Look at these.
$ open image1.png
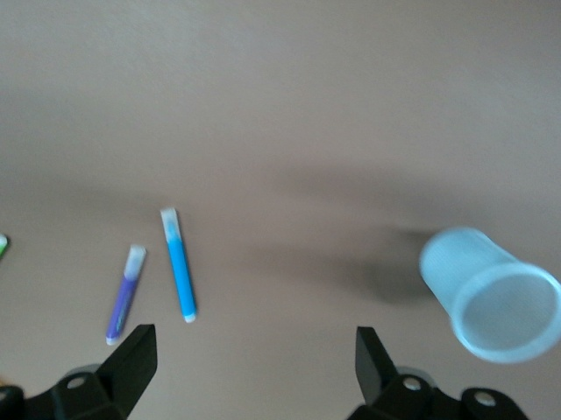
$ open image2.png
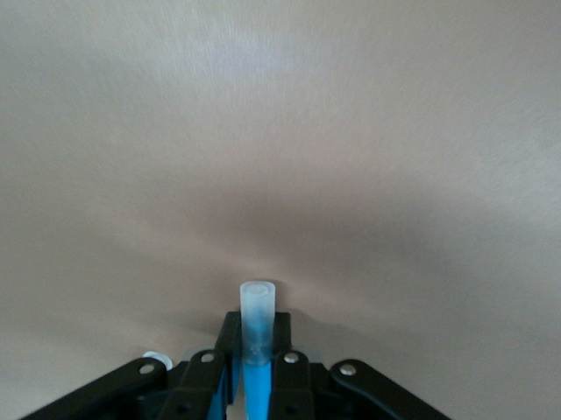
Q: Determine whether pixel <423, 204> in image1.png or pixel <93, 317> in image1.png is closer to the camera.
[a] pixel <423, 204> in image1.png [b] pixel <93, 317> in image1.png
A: [a] pixel <423, 204> in image1.png
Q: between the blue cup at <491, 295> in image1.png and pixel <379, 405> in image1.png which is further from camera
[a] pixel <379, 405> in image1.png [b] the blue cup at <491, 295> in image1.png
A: [b] the blue cup at <491, 295> in image1.png
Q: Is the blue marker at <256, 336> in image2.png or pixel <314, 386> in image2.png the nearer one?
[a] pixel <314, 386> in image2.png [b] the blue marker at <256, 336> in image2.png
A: [a] pixel <314, 386> in image2.png
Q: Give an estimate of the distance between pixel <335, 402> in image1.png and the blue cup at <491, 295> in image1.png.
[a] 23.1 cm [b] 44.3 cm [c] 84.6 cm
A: [a] 23.1 cm
